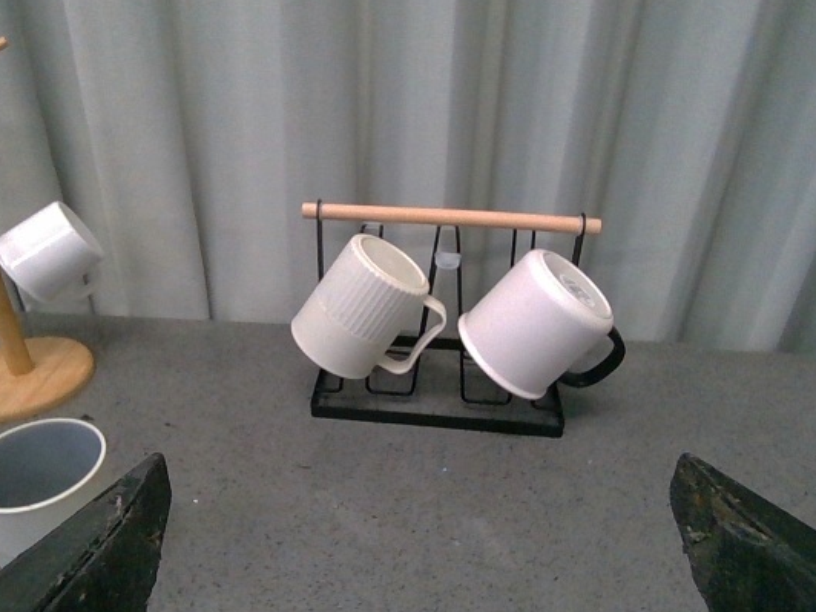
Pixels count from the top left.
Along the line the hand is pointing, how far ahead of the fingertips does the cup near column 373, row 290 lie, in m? About 0.345 meters, forward only.
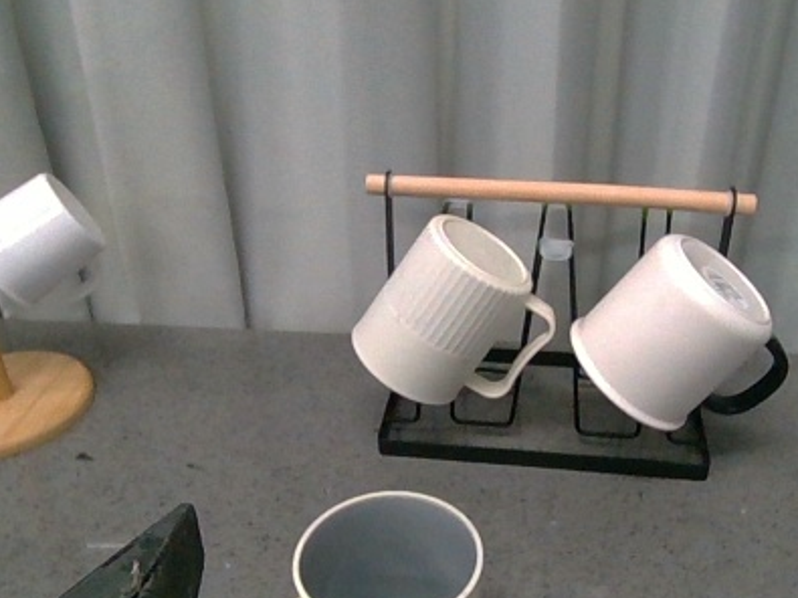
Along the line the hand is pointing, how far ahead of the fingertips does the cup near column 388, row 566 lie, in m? About 0.222 meters, forward only.
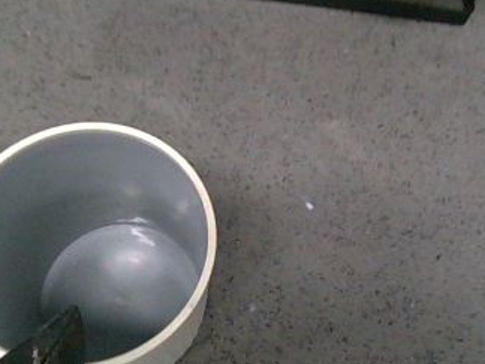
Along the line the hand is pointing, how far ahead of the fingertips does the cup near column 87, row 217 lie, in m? About 0.145 meters, forward only.
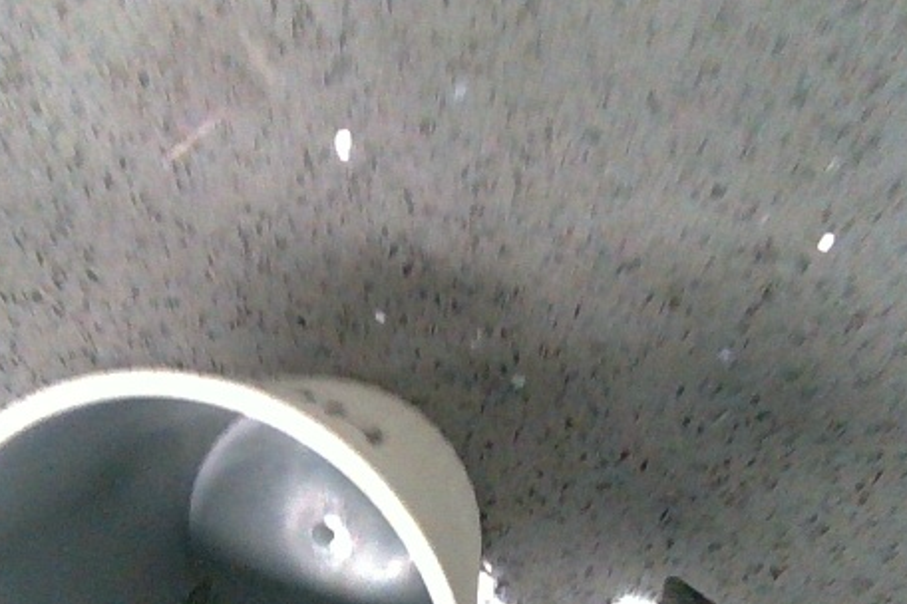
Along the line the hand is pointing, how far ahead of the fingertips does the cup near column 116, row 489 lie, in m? About 0.051 meters, forward only.
